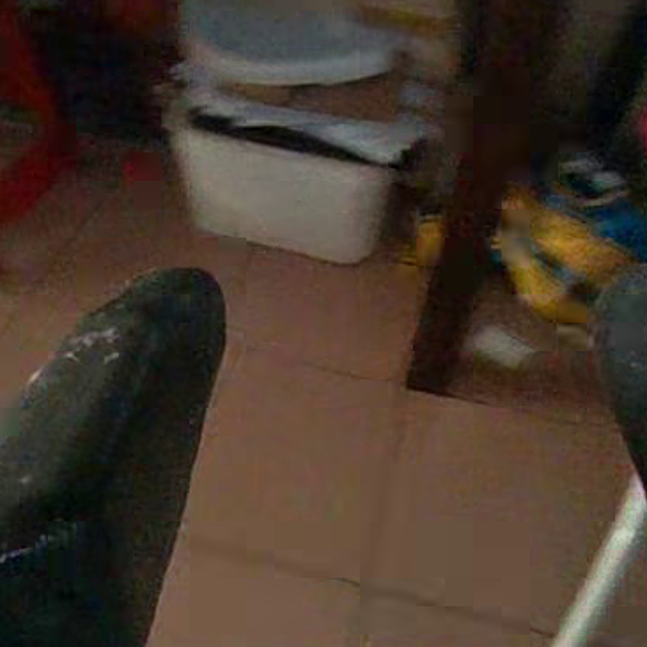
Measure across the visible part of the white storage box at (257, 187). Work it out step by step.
Physical size ~ 28.3 cm
Endpoints: (179, 164), (381, 224)
Size in pixels = sqrt((381 - 179)**2 + (224 - 164)**2) = 211 px
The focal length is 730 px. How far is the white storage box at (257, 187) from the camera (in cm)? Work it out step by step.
Distance = focal length * physical size / size in pixels = 730 * 28.3 / 211 = 97.9 cm
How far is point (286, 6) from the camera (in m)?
1.011
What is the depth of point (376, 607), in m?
0.748
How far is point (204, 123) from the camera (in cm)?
91.3
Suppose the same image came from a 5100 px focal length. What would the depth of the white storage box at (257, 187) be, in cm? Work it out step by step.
Distance = focal length * physical size / size in pixels = 5100 * 28.3 / 211 = 684.0 cm
